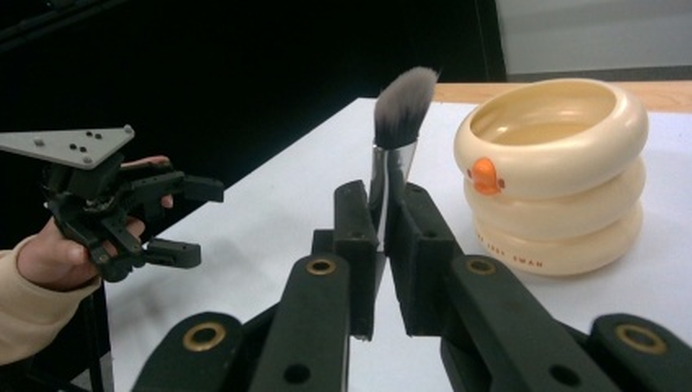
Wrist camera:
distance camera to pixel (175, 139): 105.9cm
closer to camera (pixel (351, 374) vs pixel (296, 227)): pixel (351, 374)
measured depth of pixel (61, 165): 26.6cm
